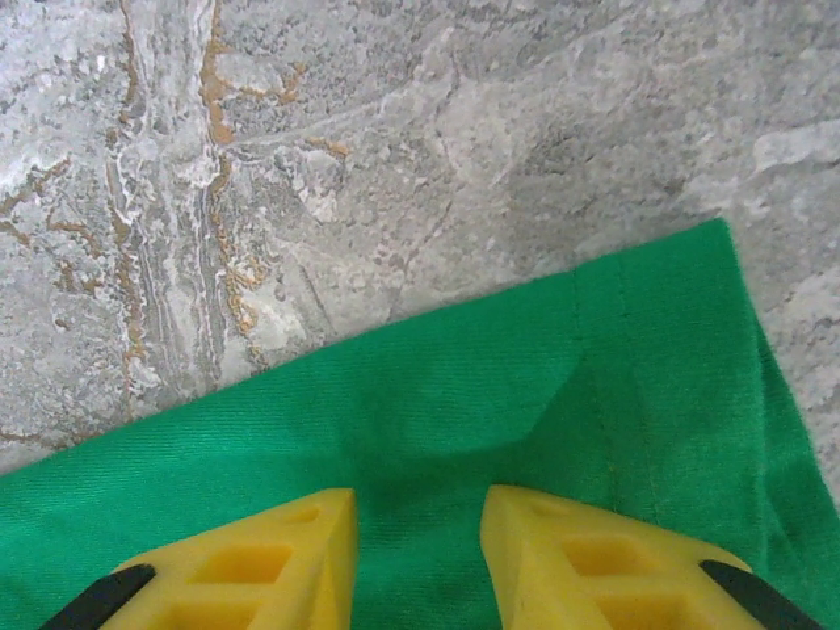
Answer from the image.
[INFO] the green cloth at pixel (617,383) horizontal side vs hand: Right
